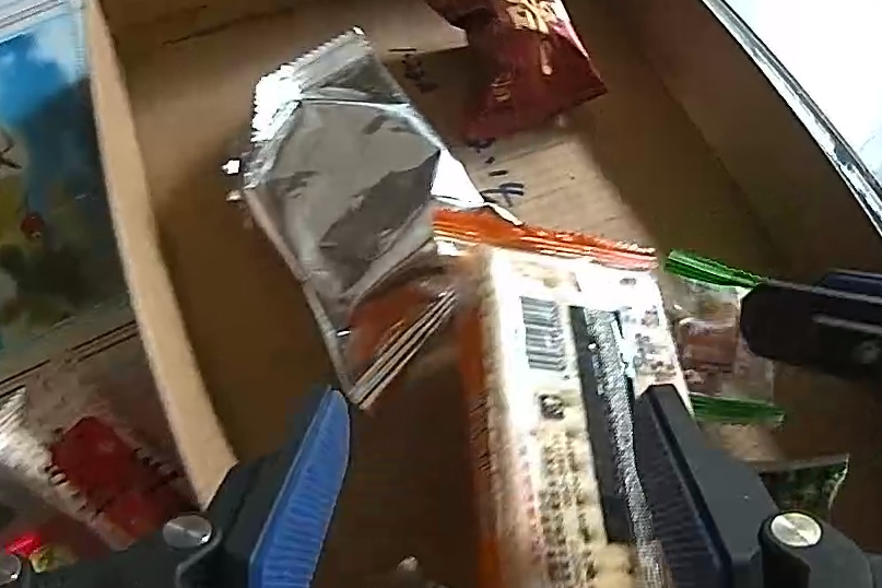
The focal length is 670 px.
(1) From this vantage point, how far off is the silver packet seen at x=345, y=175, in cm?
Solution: 17.7
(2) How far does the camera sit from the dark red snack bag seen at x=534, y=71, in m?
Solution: 0.217
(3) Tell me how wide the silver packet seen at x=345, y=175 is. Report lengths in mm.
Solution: 54
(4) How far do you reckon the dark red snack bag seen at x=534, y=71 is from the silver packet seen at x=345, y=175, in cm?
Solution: 7.6
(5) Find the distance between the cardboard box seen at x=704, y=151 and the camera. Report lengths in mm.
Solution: 245
